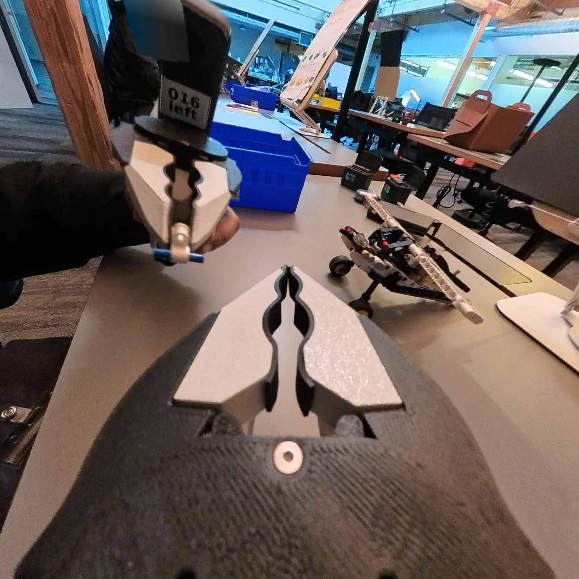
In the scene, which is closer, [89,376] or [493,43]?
[89,376]

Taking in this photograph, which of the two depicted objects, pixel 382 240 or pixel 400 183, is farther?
pixel 400 183

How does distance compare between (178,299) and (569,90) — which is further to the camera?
(569,90)

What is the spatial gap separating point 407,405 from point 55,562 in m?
0.075

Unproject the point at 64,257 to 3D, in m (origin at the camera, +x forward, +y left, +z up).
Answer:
(0.275, 0.255, 0.036)

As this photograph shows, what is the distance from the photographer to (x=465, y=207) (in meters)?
3.319

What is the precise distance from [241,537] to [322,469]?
1.7cm

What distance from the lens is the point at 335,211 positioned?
543 mm

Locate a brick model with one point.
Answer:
(404, 260)

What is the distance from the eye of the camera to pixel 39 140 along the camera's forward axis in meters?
2.464

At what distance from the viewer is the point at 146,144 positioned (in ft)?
0.573

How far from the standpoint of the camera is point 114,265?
0.289m

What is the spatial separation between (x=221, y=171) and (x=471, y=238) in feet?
1.977

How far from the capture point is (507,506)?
17.3cm

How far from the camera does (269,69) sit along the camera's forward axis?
4.610 m

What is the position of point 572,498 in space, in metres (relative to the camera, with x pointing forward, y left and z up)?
(0.185, -0.216, -0.160)

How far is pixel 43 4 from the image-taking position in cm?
106.4

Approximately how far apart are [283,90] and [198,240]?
141.4 centimetres
